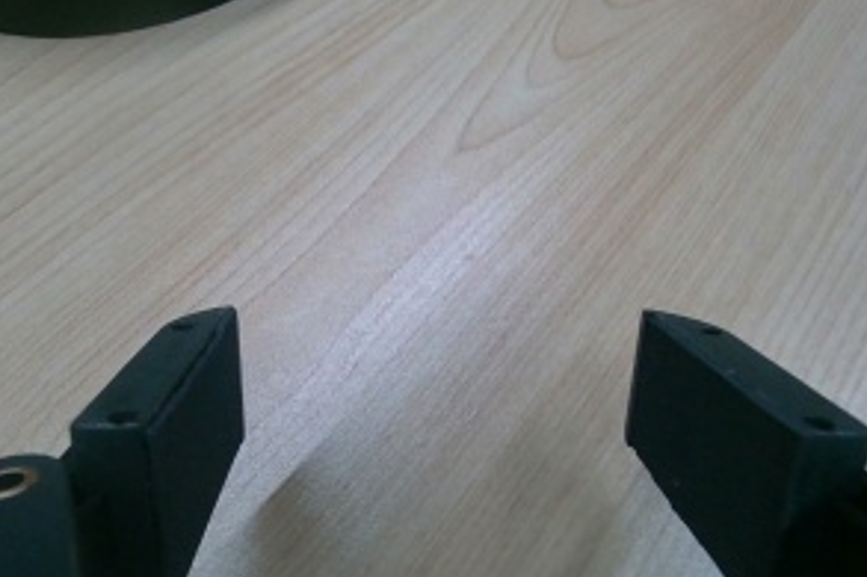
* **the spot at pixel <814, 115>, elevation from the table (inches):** 0
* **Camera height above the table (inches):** 4
